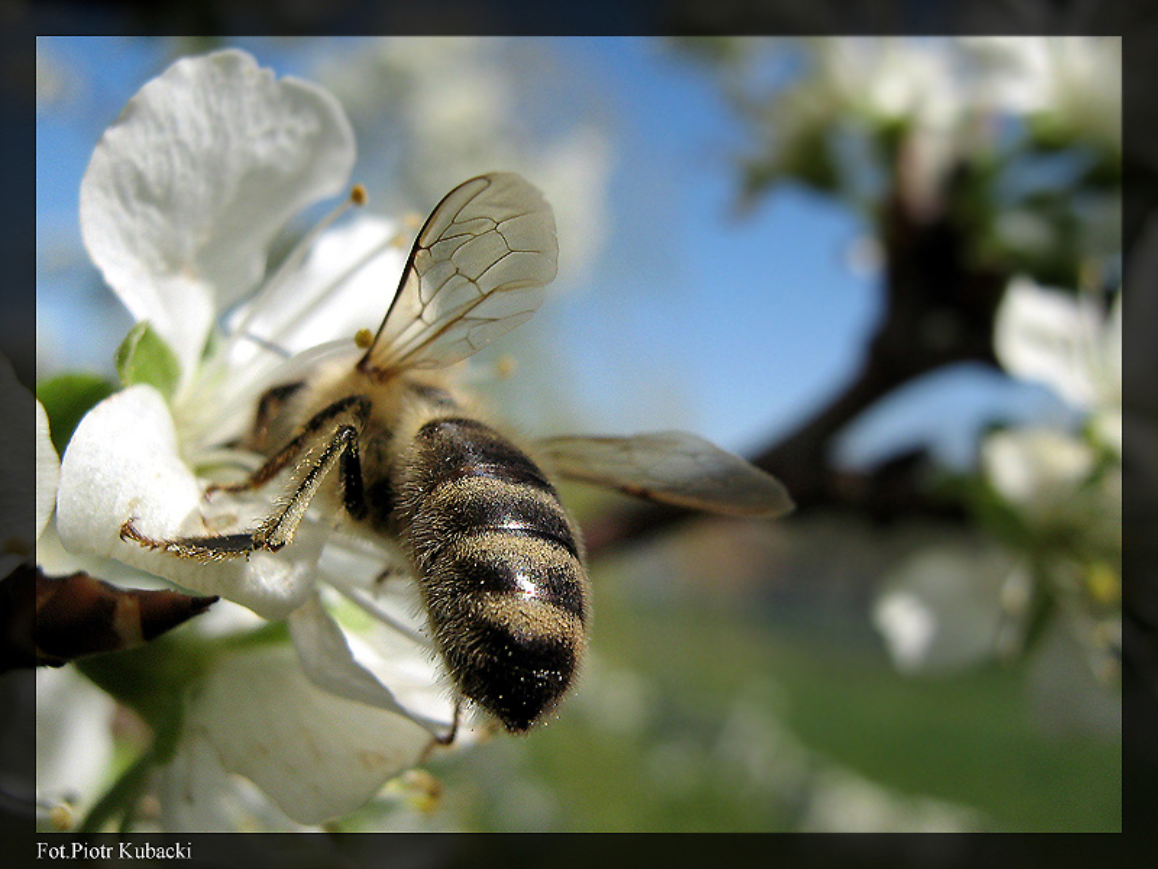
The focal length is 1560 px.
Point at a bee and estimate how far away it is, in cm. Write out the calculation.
Pixel: (469, 462)
Endpoints: (417, 236), (562, 694)
Span in pixels = √((562 − 417)² + (694 − 236)²) = 480 px
Real span ≈ 1.2 cm
Depth = focal length × real span ÷ span in pixels = 1560 × 1.2 ÷ 480 = 3.9 cm
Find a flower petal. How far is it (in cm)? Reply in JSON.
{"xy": [207, 186], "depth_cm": 4.1}
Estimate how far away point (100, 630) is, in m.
0.034
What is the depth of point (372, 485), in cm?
3.9
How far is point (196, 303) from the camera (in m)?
0.042
